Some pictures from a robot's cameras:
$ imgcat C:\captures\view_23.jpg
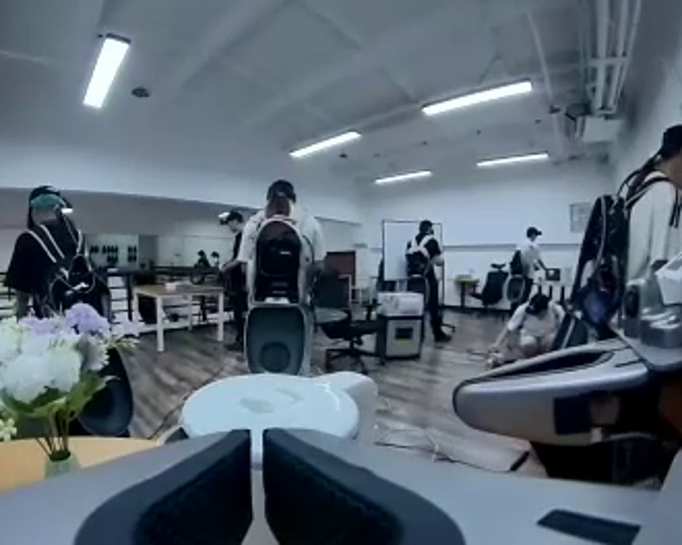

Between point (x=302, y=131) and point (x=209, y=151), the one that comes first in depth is point (x=209, y=151).
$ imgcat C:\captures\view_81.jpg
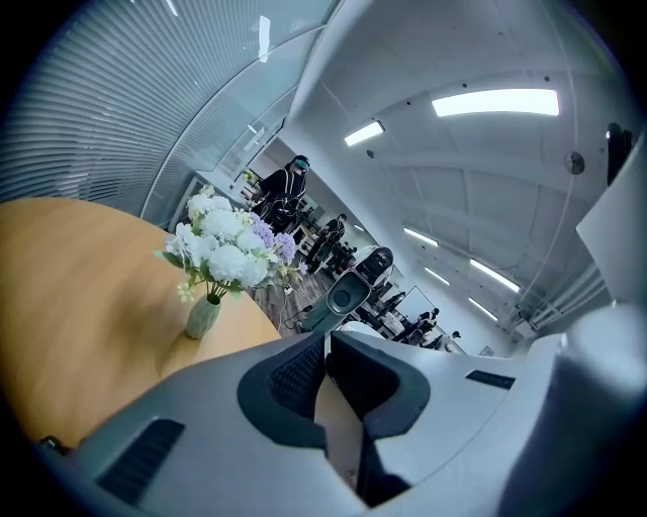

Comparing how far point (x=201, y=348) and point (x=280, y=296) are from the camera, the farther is point (x=280, y=296).
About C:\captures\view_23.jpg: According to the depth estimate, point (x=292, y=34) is 2.86 m from the camera.
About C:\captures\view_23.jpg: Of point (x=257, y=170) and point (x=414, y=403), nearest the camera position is point (x=414, y=403).
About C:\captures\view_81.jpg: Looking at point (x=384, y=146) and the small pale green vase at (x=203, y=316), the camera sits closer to the small pale green vase at (x=203, y=316).
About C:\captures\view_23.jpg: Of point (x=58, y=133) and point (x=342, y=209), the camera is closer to point (x=58, y=133).
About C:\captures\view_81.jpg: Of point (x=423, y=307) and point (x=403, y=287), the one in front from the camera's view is point (x=423, y=307).
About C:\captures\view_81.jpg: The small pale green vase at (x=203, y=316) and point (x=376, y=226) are 5.06 m apart.
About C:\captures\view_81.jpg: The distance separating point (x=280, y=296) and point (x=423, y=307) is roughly 3.58 m.
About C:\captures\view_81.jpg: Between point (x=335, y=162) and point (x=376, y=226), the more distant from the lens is point (x=376, y=226).
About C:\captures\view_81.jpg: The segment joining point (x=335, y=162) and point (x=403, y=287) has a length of 4.58 m.
